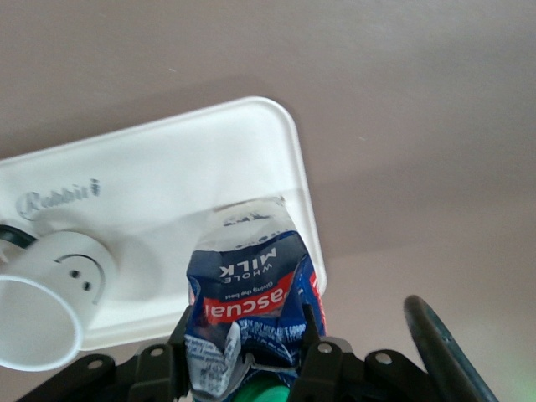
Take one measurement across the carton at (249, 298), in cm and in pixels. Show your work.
Real size ~ 5.9 cm
Endpoints: (192, 309), (316, 287)
Size in pixels = sqrt((316 - 192)**2 + (309 - 287)**2) = 126 px
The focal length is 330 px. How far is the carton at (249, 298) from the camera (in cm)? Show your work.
Depth = focal length * real size / size in pixels = 330 * 5.9 / 126 = 15.5 cm
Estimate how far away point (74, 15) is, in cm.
25.3
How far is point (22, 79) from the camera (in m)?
0.270
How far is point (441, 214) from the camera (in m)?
0.322
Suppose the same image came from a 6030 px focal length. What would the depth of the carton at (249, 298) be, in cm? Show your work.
Depth = focal length * real size / size in pixels = 6030 * 5.9 / 126 = 282.4 cm
